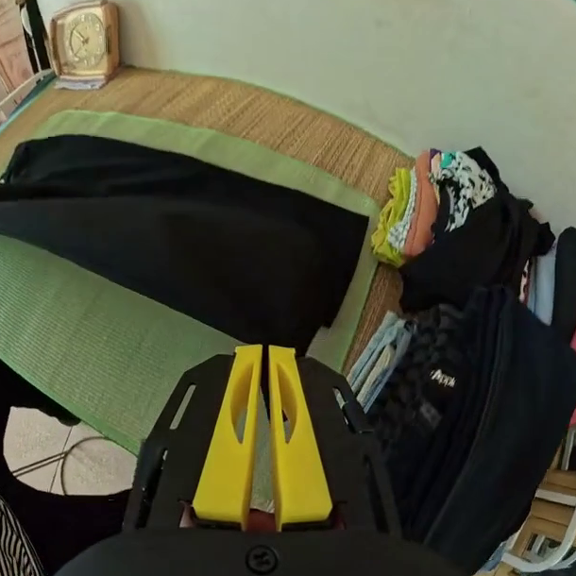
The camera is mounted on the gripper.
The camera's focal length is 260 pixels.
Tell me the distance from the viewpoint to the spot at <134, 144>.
Roughly 0.435 m.
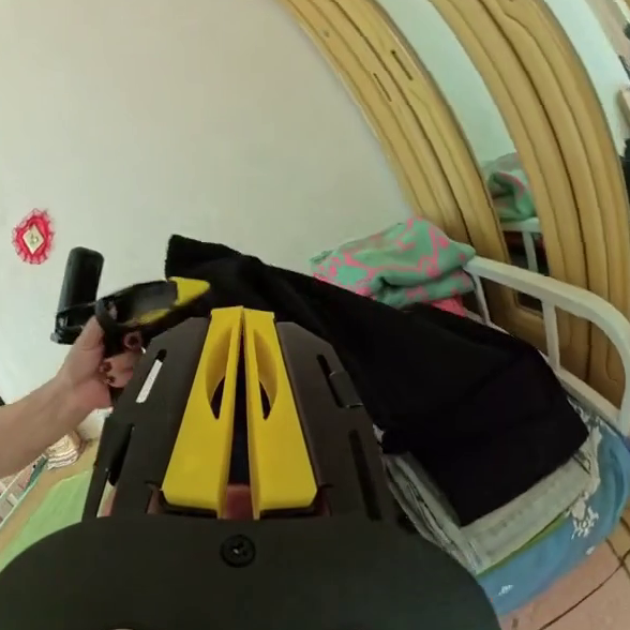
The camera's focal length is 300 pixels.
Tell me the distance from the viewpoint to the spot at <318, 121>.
Roughly 0.884 m.
